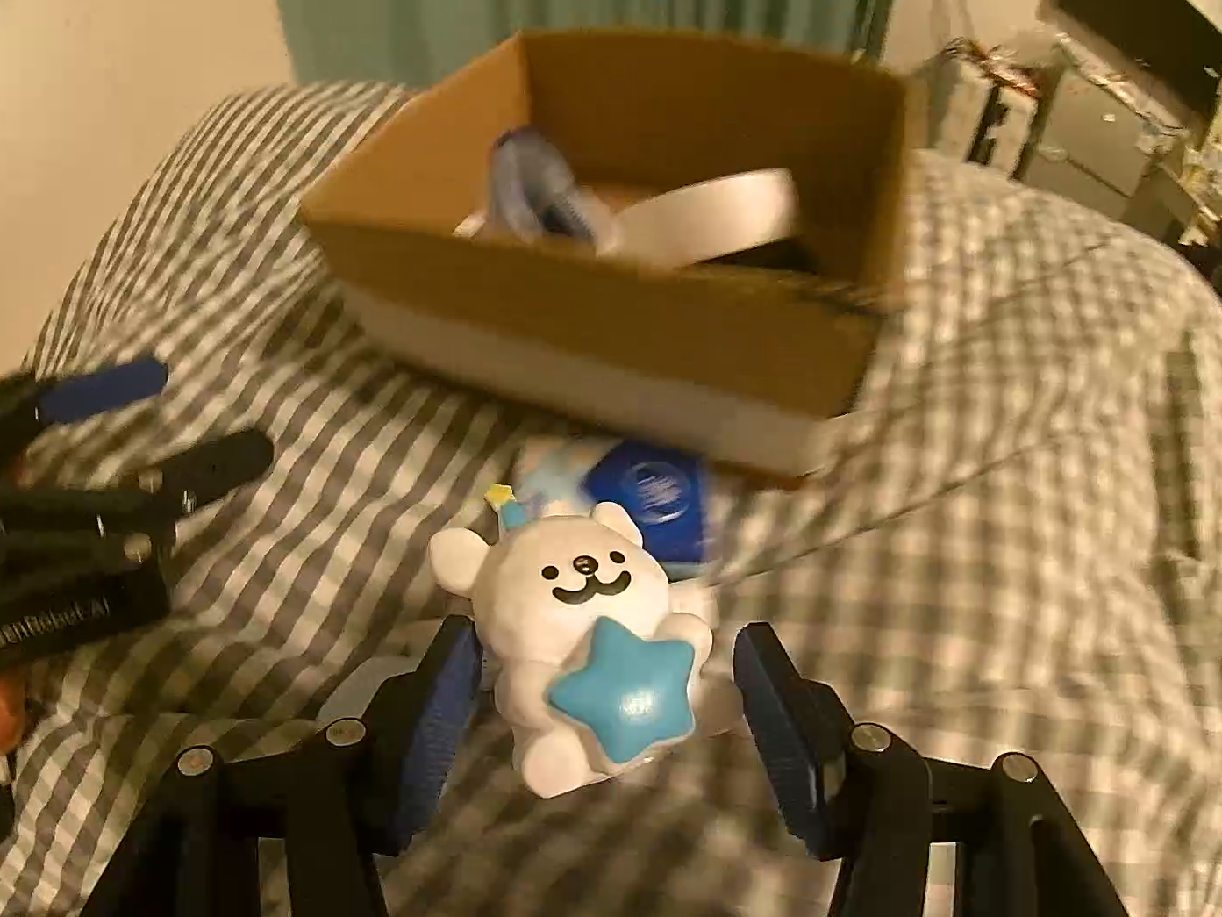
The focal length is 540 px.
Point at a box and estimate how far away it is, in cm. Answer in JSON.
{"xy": [611, 322], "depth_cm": 15.6}
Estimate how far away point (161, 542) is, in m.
0.10
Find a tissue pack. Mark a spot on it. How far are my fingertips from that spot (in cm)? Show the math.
Where the fingertips would meet: at (613, 639), depth ≈ 12.9 cm
Tissue pack: at (654, 497), depth ≈ 19.6 cm
Forward = object depth − fingertip depth = 19.6 − 12.9 = 6.7 cm
Right of the fingertips ≈ 1.5 cm
Down from the fingertips ≈ -3.4 cm
Total distance = √(forward² + right² + down²) = √(6.7² + 1.5² + (-3.4)²) = 7.7 cm
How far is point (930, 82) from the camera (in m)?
1.28
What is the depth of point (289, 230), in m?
0.29
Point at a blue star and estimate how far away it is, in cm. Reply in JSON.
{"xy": [625, 693], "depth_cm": 9.6}
